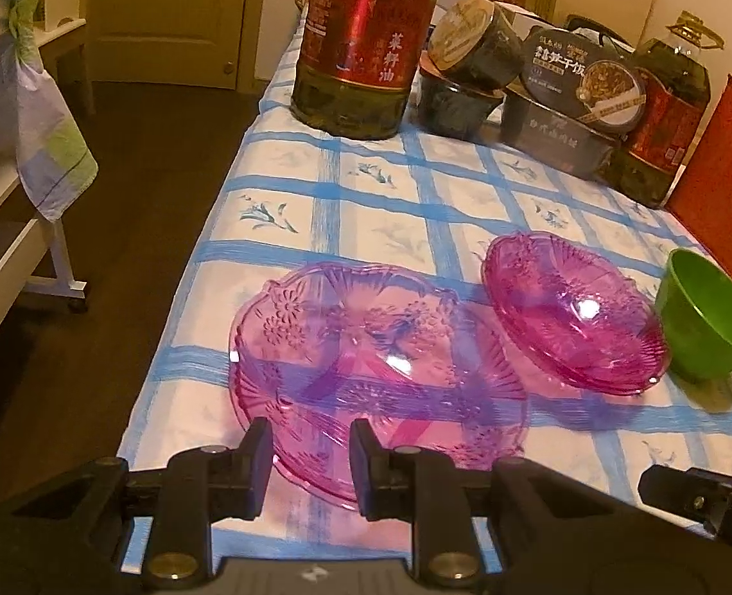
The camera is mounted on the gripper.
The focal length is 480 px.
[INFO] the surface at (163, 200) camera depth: 120.6cm
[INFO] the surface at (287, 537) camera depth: 22.5cm
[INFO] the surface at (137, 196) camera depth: 119.7cm
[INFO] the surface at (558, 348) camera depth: 38.5cm
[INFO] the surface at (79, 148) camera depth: 67.5cm
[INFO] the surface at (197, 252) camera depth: 37.8cm
